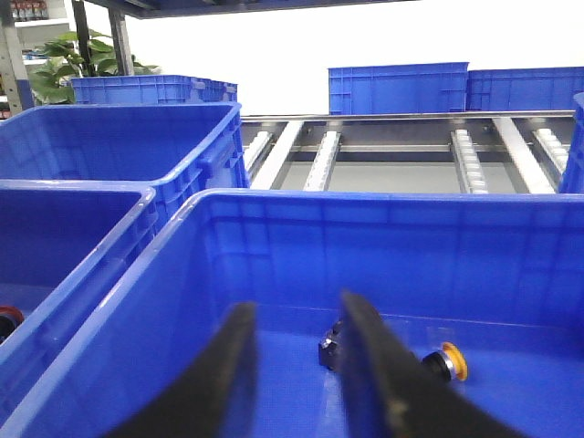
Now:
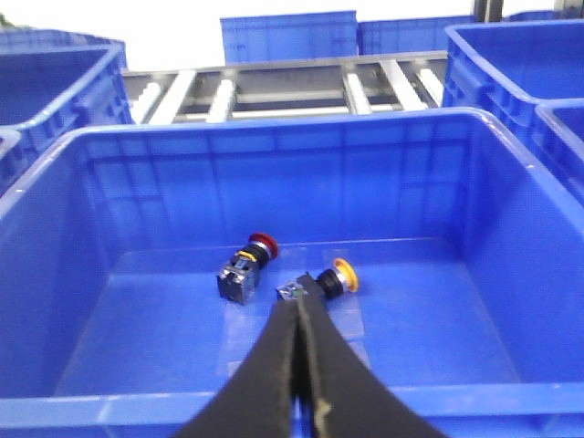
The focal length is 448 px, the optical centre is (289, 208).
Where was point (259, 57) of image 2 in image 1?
[364, 105]
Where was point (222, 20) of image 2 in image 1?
[330, 69]
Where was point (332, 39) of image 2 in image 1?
[440, 90]
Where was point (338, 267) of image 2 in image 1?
[446, 352]
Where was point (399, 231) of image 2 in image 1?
[515, 316]
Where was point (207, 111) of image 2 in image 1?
[311, 161]
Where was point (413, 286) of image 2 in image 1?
[530, 382]
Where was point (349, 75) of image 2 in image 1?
[459, 130]
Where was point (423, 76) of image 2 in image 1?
[541, 135]
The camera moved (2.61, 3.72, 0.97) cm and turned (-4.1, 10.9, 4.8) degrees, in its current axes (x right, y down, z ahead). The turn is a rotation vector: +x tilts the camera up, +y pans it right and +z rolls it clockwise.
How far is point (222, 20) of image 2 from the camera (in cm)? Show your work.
Same point in image 1: (330, 69)
Lens distortion: small
With the camera's turn undone = (330, 69) rotated by (4.1, -10.9, -4.8) degrees = (231, 33)
Disparity in y = 33 - 20 = 13 px
Pixels from centre = 33 - 208 = -175 px
Depth = (focal length * move down - pixels from centre * move ahead) / disparity = (448 * 3.72 - (-175) * 0.97) / 13 = (1666.56 - (-169.75)) / 13 = 1836.31 / 13 = 141.3 cm
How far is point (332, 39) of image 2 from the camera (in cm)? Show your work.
Same point in image 1: (440, 90)
Lens distortion: small
With the camera's turn undone = (440, 90) rotated by (4.1, -10.9, -4.8) degrees = (341, 52)
Disparity in y = 52 - 39 = 13 px
Pixels from centre = 52 - 208 = -156 px
Depth = (focal length * move down - pixels from centre * move ahead) / disparity = (448 * 3.72 - (-156) * 0.97) / 13 = (1666.56 - (-151.32)) / 13 = 1817.88 / 13 = 139.8 cm
